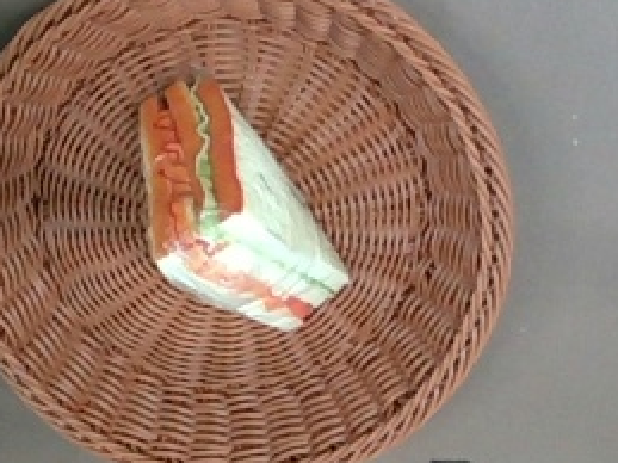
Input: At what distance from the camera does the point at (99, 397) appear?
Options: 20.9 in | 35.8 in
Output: 20.9 in
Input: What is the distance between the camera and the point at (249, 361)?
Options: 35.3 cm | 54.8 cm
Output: 54.8 cm
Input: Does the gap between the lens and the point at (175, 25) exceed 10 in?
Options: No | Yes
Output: Yes
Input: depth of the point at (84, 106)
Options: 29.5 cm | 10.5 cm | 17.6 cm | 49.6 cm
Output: 49.6 cm
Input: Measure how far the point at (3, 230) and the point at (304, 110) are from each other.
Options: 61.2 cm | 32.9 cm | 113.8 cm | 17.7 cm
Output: 17.7 cm
